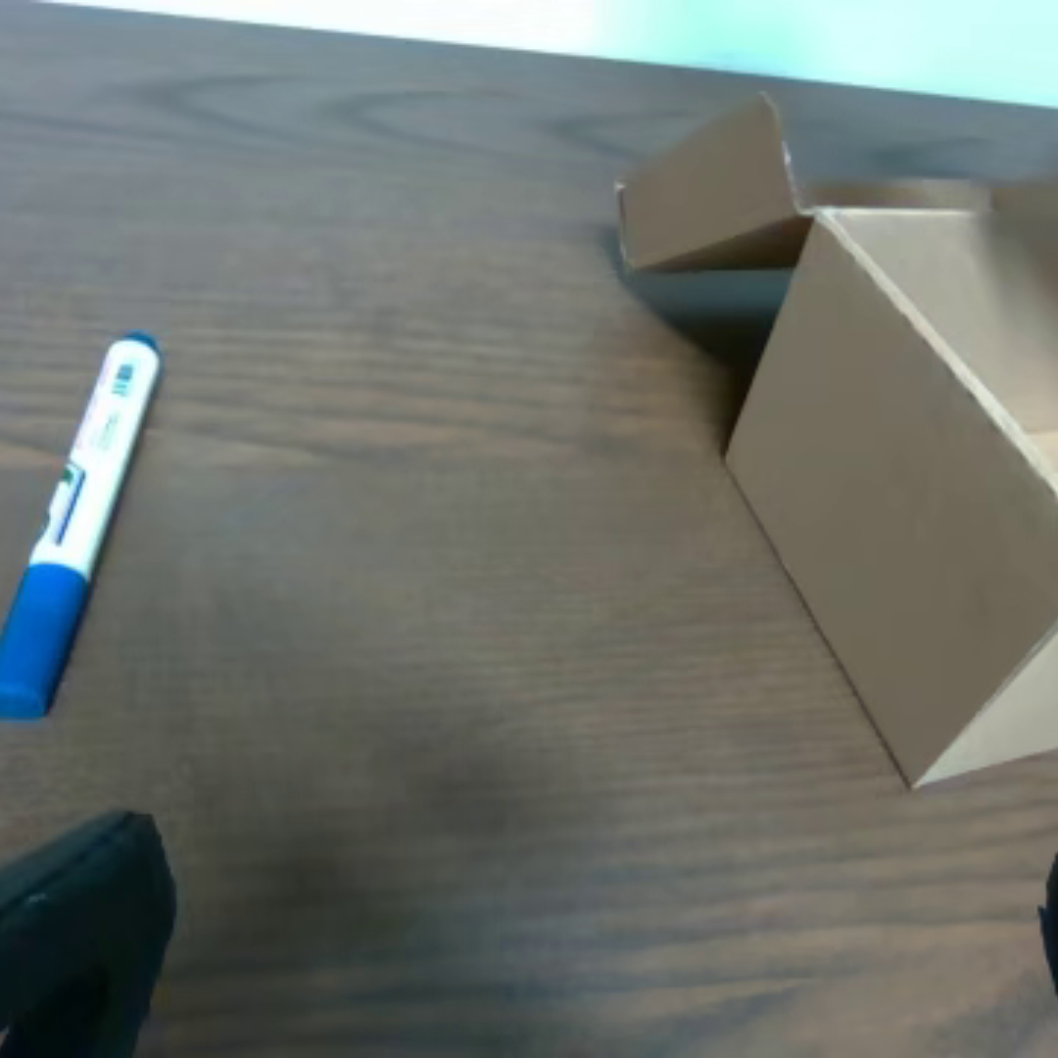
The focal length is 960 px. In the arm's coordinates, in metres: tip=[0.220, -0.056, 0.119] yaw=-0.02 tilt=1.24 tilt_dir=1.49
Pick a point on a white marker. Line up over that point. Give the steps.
White marker: at (54, 586)
Where the gripper would land: below the image
Offset right in the image ~ -0.118 m
Offset up in the image ~ 0.116 m
Image right, in the arm's axes = (cos(yaw), sin(yaw)) = (cos(-0.02), sin(-0.02)) = (1.000, -0.020)
Image up, in the arm's axes = (-sin(yaw), cos(yaw)) = (0.020, 1.000)
Move = offset right * image right + offset up * image up = -0.118 * (1.000, -0.020) + 0.116 * (0.020, 1.000) = (-0.116, 0.118) m
New position = tip + move = (0.220, -0.056) + (-0.116, 0.118) = (0.104, 0.062) m
Distance to move = sqrt((-0.116)**2 + 0.118**2) = 0.165 m
Already lined up (within 0.02 m)? 0.165 >= 0.02, so no
